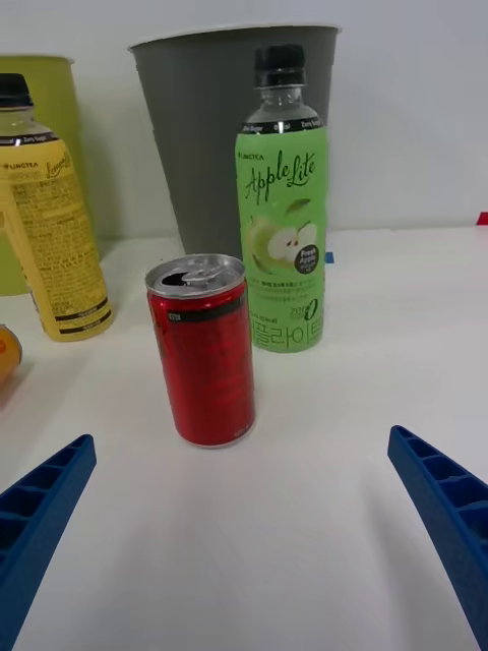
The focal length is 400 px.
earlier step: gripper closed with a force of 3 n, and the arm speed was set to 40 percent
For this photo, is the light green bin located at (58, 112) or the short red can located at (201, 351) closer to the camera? the short red can
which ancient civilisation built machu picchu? the inca
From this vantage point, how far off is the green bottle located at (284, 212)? 260 millimeters
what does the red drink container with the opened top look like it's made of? it looks like it's made of metal, probably aluminium.
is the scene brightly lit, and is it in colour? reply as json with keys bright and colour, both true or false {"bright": true, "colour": true}
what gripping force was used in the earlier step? the gripper closed with a force of 3 n.
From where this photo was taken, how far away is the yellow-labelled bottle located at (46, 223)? 304 millimeters
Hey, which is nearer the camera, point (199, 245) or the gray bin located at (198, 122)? the gray bin located at (198, 122)
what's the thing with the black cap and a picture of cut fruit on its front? a bottle of apple drink
